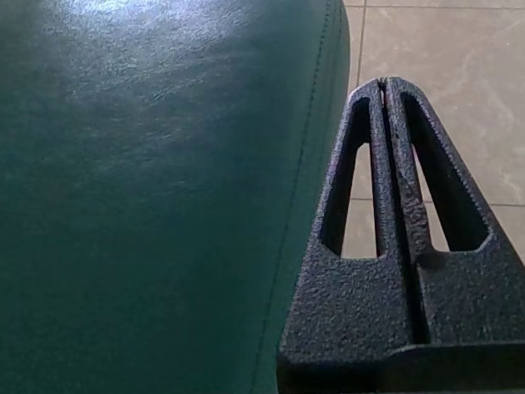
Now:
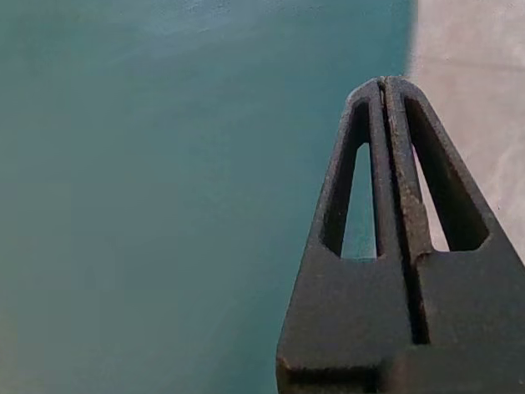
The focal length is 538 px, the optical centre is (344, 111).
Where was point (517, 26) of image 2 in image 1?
[504, 147]
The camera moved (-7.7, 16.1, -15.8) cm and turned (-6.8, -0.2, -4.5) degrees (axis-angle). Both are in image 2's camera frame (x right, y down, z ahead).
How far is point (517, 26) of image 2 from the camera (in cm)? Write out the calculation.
In image 1: (504, 147)
Lens distortion: small
With the camera's turn undone = (504, 147) rotated by (6.8, 0.2, 4.5) degrees = (505, 96)
Shift in y = 96 - 26 = 70 px
Pixels from centre = 96 - 111 = -15 px
Depth = (focal length * move down - pixels from centre * move ahead) / shift = (538 * 16.1 - (-15) * (-15.8)) / 70 = (8661.8 - 237) / 70 = 8424.8 / 70 = 120.4 cm
